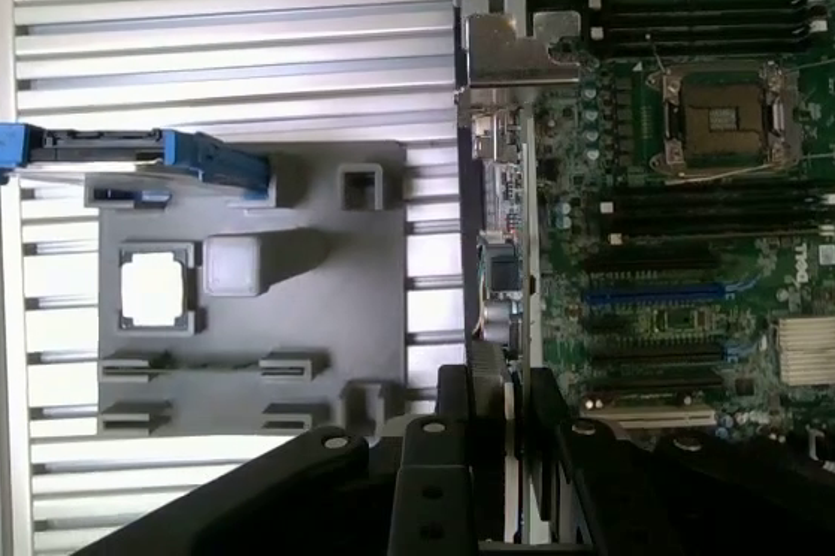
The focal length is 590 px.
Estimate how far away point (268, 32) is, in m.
0.426
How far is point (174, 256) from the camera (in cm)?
40.6
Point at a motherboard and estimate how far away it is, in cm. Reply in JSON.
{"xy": [732, 163], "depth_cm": 39.5}
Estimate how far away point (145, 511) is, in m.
0.421
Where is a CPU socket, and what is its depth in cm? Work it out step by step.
Pixel: (729, 108)
Opposite edges: (663, 121), (792, 116)
Size in the image = √((792 − 663)² + (121 − 116)²) = 129 px
Real size ≈ 8.4 cm
Distance from the camera = focal length × real size ÷ size in the image = 590 × 8.4 ÷ 129 = 38.4 cm
